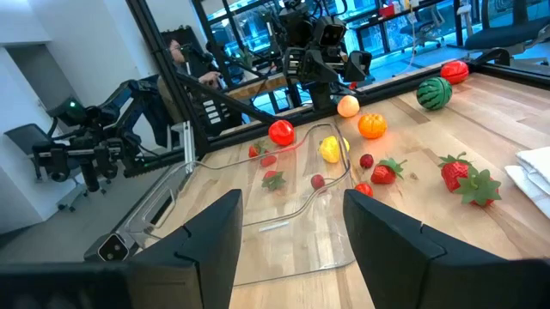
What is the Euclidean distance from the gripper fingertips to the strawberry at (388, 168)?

317 mm away.

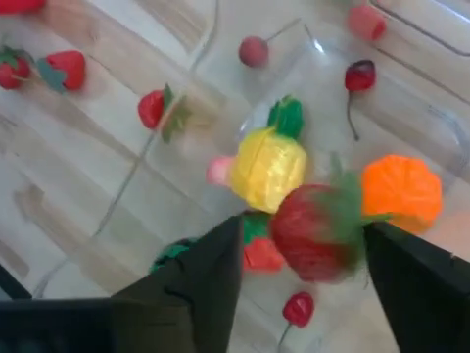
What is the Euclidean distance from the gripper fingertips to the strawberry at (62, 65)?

279 mm away.

